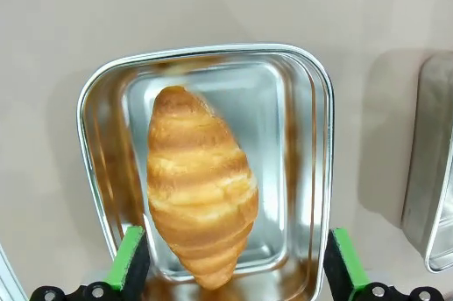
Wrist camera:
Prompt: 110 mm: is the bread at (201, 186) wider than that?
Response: No.

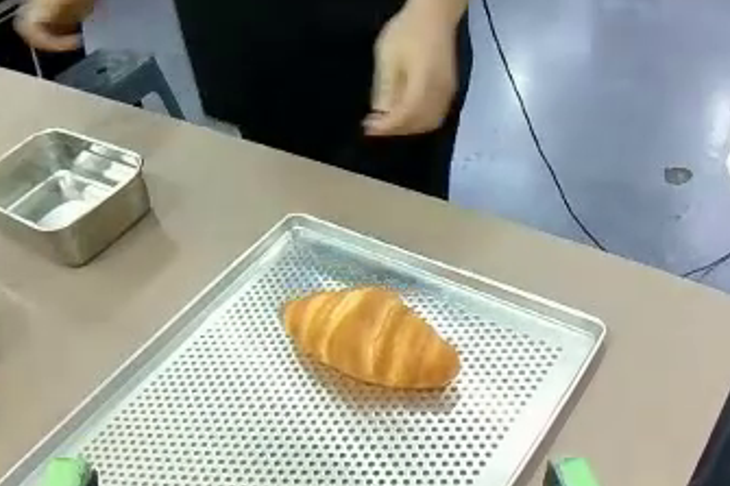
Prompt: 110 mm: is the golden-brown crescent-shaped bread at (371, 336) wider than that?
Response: No.

